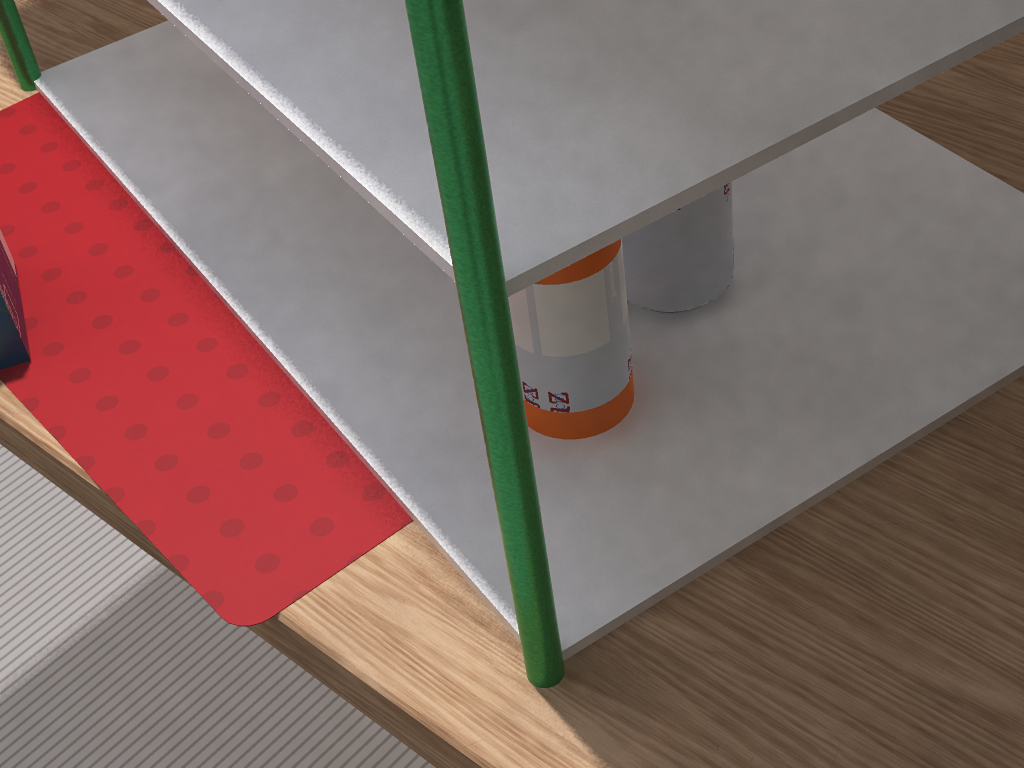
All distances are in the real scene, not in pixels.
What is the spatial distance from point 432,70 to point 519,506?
0.153 meters

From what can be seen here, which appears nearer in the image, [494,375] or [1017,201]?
[494,375]

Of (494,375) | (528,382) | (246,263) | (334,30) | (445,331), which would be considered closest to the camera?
(494,375)

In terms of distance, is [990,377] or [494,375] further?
[990,377]

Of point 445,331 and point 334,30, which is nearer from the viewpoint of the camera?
point 334,30

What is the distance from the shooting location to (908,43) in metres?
0.481

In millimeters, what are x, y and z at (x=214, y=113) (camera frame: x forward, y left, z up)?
(812, 158, 143)

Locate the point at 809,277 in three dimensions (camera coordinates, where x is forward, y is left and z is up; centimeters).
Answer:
(66.0, -12.8, 4.6)

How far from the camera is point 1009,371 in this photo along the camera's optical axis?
0.605 meters

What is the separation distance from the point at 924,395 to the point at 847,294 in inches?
2.65

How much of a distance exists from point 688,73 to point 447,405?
197 millimetres

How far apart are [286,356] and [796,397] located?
0.217 m

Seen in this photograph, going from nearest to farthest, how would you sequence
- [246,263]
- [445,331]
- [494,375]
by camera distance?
[494,375] → [445,331] → [246,263]

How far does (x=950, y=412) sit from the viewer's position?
0.594 m

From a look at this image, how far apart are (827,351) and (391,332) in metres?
0.185

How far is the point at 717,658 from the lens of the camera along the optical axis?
1.731ft

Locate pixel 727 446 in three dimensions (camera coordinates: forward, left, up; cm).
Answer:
(59.2, -8.3, -2.4)

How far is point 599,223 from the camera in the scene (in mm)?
432

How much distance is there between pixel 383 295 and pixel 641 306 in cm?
11.7

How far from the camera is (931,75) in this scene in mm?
475

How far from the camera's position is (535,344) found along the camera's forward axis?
1.884 ft

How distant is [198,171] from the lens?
0.774m

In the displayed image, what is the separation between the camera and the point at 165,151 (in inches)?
31.13
